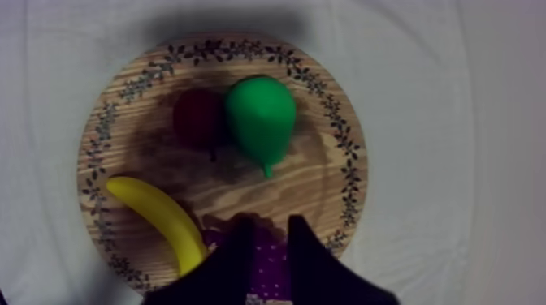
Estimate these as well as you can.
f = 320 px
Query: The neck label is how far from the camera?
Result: no neck label in view
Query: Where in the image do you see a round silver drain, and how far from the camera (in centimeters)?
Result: not found
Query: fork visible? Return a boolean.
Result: false
Query: Let me know the depth of the pear.
Result: 27.0 cm
